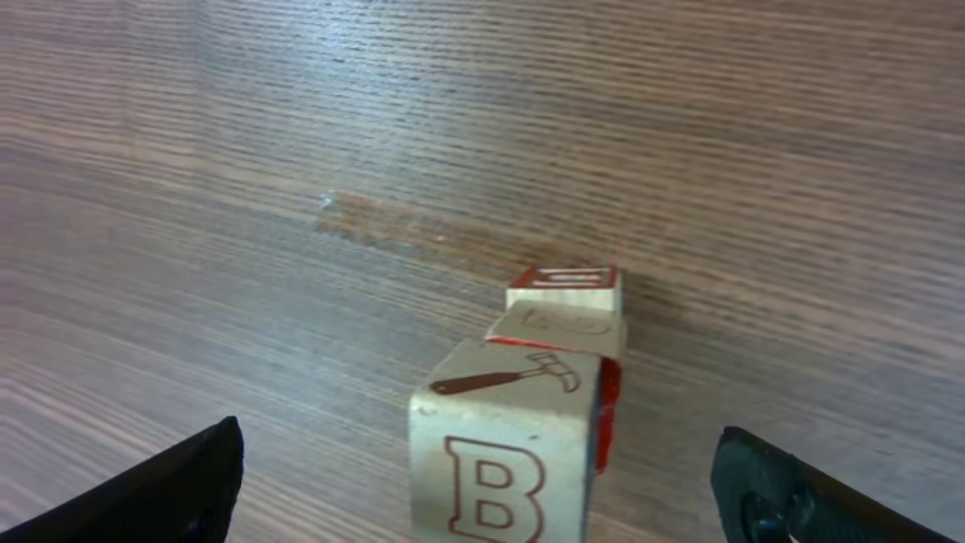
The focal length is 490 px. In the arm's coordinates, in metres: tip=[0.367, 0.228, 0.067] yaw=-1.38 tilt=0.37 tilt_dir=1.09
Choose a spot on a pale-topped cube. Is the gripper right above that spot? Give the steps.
Pale-topped cube: at (558, 326)
Where the gripper would land: (476, 449)
Offset right in the picture ≈ 0.011 m
Offset up in the picture ≈ 0.017 m
Picture right, in the arm's axes = (cos(yaw), sin(yaw)) = (cos(-1.38), sin(-1.38)) = (0.190, -0.982)
Picture up, in the arm's axes = (-sin(yaw), cos(yaw)) = (0.982, 0.190)
Move = offset right · picture right + offset up · picture up = 0.011 · (0.190, -0.982) + 0.017 · (0.982, 0.190) = (0.019, -0.008) m
New position = tip + move = (0.367, 0.228) + (0.019, -0.008) = (0.386, 0.220) m
Length of the move = √(0.019² + (-0.008)²) = 0.021 m
Lined up (within 0.02 m)? 0.021 ≥ 0.02, so no
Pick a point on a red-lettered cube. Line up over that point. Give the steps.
Red-lettered cube: at (566, 278)
Where the gripper would land: (476, 449)
Offset right in the picture ≈ 0.009 m
Offset up in the picture ≈ 0.022 m
Picture right, in the arm's axes = (cos(yaw), sin(yaw)) = (cos(-1.38), sin(-1.38)) = (0.190, -0.982)
Picture up, in the arm's axes = (-sin(yaw), cos(yaw)) = (0.982, 0.190)
Move = offset right · picture right + offset up · picture up = 0.009 · (0.190, -0.982) + 0.022 · (0.982, 0.190) = (0.023, -0.005) m
New position = tip + move = (0.367, 0.228) + (0.023, -0.005) = (0.390, 0.223) m
Length of the move = √(0.023² + (-0.005)²) = 0.024 m
Lined up to begin with (within 0.02 m)? 0.024 ≥ 0.02, so no
